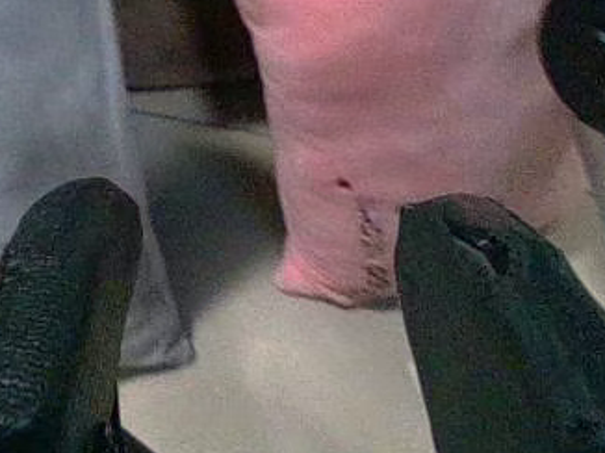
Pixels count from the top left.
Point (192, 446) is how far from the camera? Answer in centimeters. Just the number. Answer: 57.1
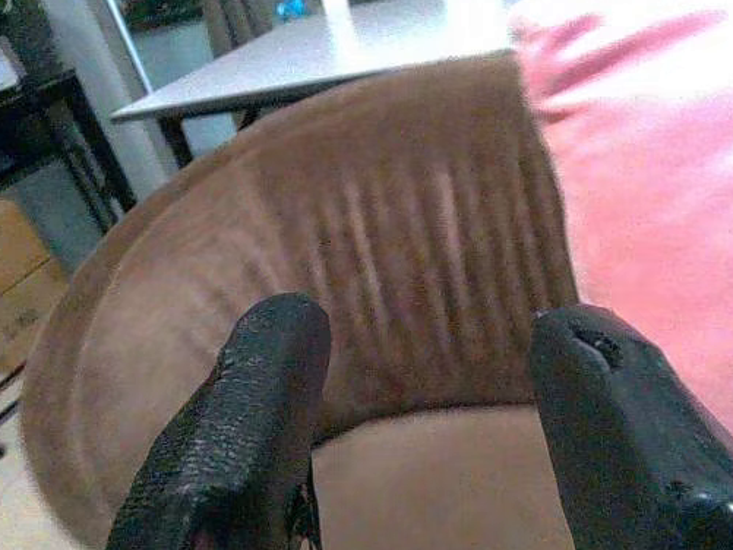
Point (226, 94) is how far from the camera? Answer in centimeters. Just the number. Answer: 91.7
